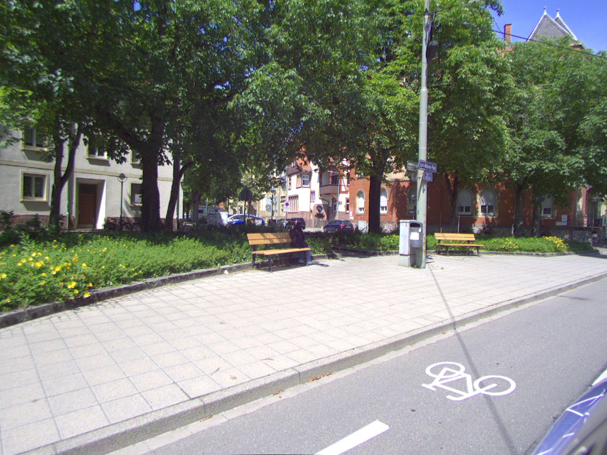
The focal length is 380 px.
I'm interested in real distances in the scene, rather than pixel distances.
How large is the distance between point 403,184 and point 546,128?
15.3 meters

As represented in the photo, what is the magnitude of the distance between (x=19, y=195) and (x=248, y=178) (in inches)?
1140

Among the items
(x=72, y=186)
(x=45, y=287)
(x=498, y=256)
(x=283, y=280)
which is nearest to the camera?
(x=45, y=287)

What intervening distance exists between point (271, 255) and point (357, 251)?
6443 millimetres

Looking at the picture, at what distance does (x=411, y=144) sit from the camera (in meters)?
14.5

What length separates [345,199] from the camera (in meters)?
55.8

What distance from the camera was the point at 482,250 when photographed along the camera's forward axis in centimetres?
1643

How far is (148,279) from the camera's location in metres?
6.29

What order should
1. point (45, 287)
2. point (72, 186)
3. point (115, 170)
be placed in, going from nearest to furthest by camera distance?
point (45, 287), point (72, 186), point (115, 170)

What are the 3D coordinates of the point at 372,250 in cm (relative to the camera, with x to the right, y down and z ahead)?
(245, 80, 1371)

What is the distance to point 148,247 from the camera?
25.5 ft

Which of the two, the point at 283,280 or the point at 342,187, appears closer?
the point at 283,280

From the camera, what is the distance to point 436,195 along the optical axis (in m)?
36.7

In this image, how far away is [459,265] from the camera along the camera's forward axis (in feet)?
38.9

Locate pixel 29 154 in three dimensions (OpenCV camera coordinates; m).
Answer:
(-16.62, -4.23, 21.64)

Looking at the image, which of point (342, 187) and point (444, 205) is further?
point (342, 187)

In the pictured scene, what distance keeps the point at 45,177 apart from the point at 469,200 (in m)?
35.0

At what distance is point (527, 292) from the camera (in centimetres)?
821

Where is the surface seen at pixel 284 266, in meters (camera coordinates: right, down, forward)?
(-0.48, 0.94, 9.36)

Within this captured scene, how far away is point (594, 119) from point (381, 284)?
54.6 feet

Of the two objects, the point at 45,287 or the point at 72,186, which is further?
the point at 72,186

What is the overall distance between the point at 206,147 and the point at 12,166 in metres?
14.5

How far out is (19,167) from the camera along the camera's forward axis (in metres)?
21.3
